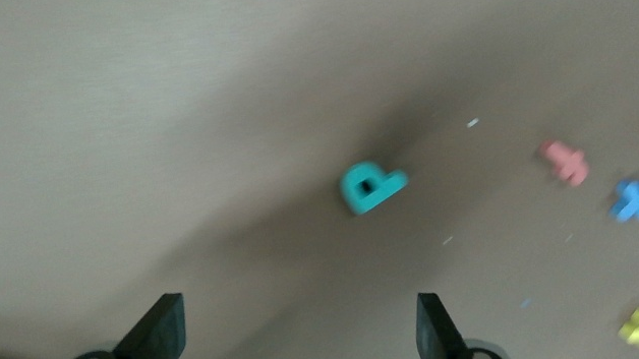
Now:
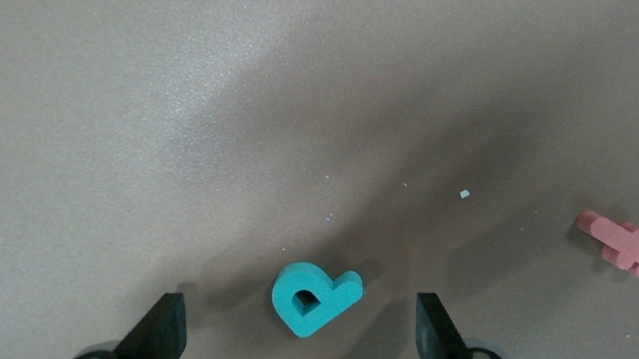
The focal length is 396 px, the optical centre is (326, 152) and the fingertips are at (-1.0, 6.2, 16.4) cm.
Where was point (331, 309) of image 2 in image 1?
[382, 194]
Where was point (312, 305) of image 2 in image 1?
[370, 191]
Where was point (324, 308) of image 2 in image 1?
[379, 192]
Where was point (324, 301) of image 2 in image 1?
[378, 188]
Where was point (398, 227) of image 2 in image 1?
[428, 142]
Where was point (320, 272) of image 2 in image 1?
[375, 169]
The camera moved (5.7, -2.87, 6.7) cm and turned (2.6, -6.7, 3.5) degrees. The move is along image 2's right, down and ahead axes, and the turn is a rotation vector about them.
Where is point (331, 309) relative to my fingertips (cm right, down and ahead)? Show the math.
In image 1: (382, 194)
Lens distortion: small
Corrected for the turn = (382, 194) rotated by (-2.6, 6.7, -3.5) degrees = (434, 208)
Parallax in x = 434 - 331 = 103 px
Pixels from centre = 434 - 326 = 108 px
Depth = (focal length × move right - pixels from centre × move ahead) / parallax = (396 × 5.7 - 108 × 6.7) / 103 = (2257.2 - 723.6) / 103 = 1533.6 / 103 = 14.9 cm
Right of the camera = (x - centre x) × depth / focal length = (331 - 326) × 14.9 / 396 = 0.2 cm
Down from the camera = (y - centre y) × depth / focal length = (309 - 152) × 14.9 / 396 = 5.9 cm
From the fingertips = (right, down, depth) - fingertips = (0.2, 5.9, 14.9) - (-1.0, 6.2, 16.4) = (1.2, -0.3, -1.5) cm
If I closed now, would that point be between the fingertips? yes
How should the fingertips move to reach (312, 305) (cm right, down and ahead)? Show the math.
In image 1: (370, 191)
Lens distortion: small
Corrected for the turn = (370, 191) rotated by (-2.6, 6.7, -3.5) degrees = (421, 206)
Parallax in x = 421 - 312 = 109 px
Pixels from centre = 421 - 326 = 95 px
Depth = (focal length × move right - pixels from centre × move ahead) / parallax = (396 × 5.7 - 95 × 6.7) / 109 = (2257.2 - 636.5) / 109 = 1620.7 / 109 = 14.9 cm
Right of the camera = (x - centre x) × depth / focal length = (312 - 326) × 14.9 / 396 = -0.5 cm
Down from the camera = (y - centre y) × depth / focal length = (305 - 152) × 14.9 / 396 = 5.8 cm
From the fingertips = (right, down, depth) - fingertips = (-0.5, 5.8, 14.9) - (-1.0, 6.2, 16.4) = (0.5, -0.4, -1.5) cm
If I closed now, would that point be between the fingertips? yes
